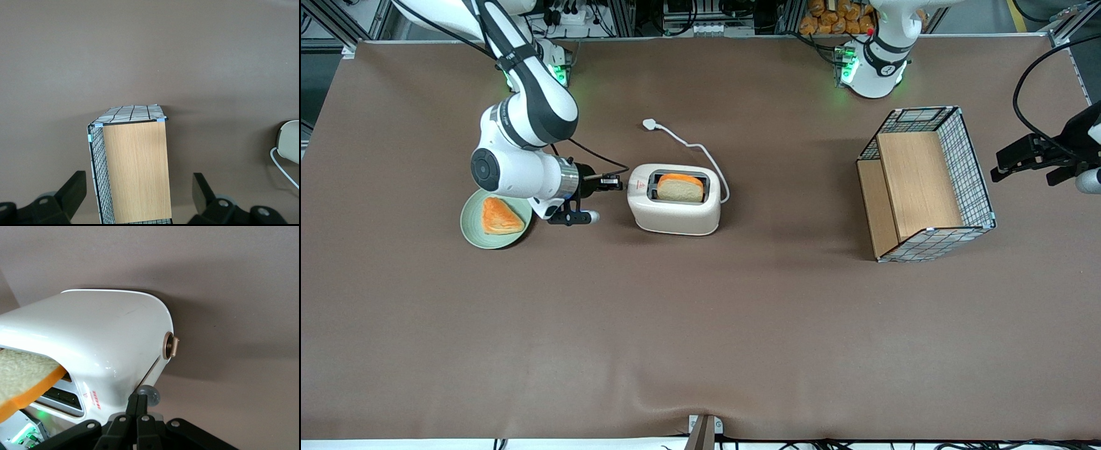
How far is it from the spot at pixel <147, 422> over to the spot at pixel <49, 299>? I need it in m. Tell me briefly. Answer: It comes to 0.231 m.
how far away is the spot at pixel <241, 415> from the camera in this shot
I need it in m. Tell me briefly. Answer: 0.312 m.
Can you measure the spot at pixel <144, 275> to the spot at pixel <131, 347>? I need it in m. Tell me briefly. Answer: That's roughly 0.133 m.
